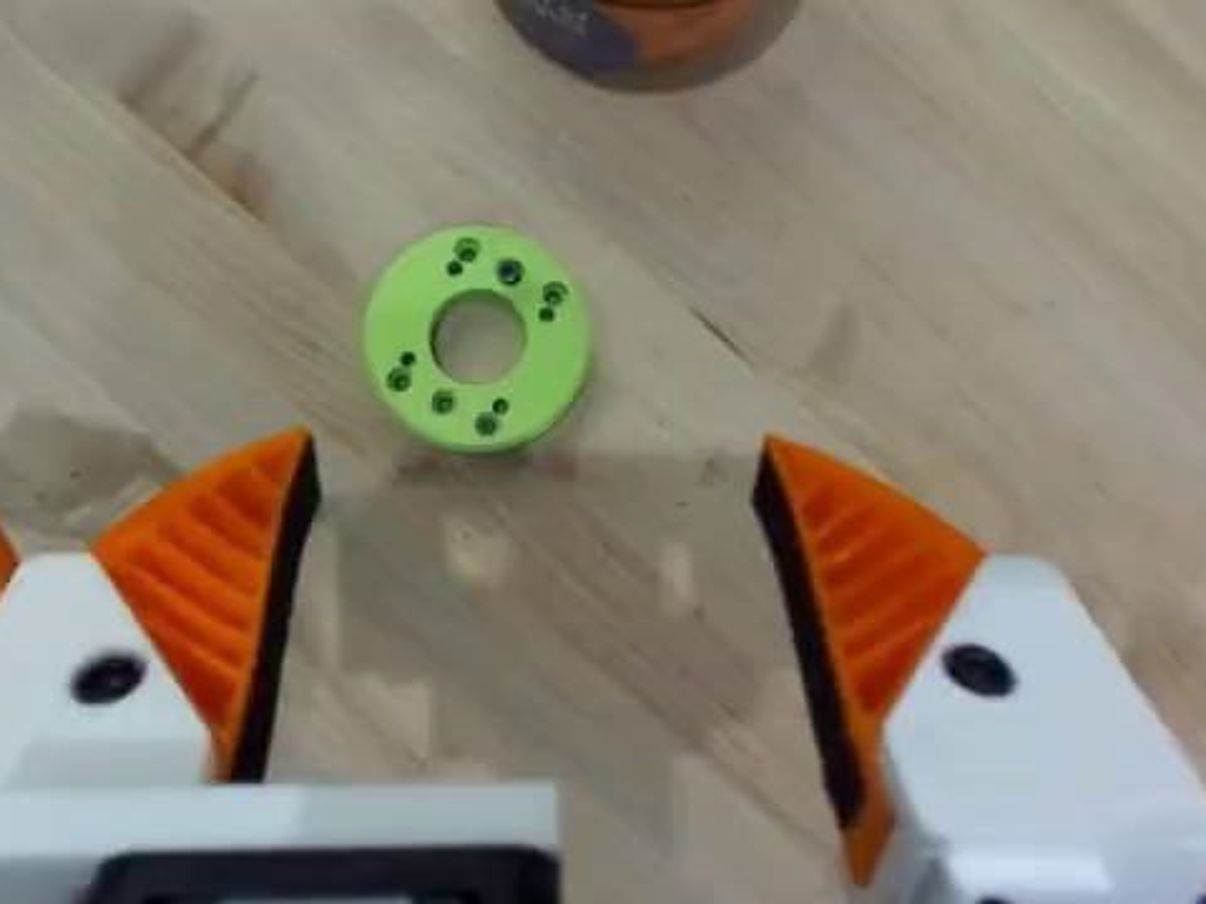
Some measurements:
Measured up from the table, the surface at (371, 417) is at 0.0 centimetres.
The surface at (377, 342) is 1.9 centimetres above the table.
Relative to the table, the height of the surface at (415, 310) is 1.9 centimetres.
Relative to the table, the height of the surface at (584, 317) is 1.9 centimetres.
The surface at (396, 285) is 1.9 centimetres above the table.
